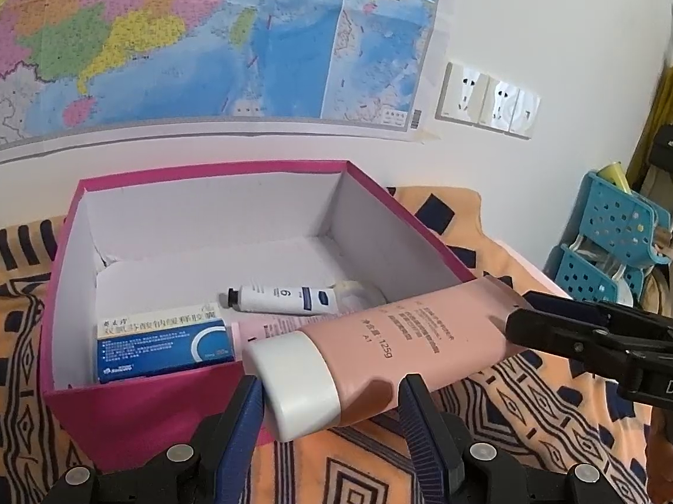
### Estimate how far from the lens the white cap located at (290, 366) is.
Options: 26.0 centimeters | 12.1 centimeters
12.1 centimeters

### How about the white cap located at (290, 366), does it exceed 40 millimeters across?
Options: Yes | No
No

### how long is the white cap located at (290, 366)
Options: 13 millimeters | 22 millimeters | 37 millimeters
37 millimeters

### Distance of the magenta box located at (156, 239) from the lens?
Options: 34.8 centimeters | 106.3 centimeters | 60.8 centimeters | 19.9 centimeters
34.8 centimeters

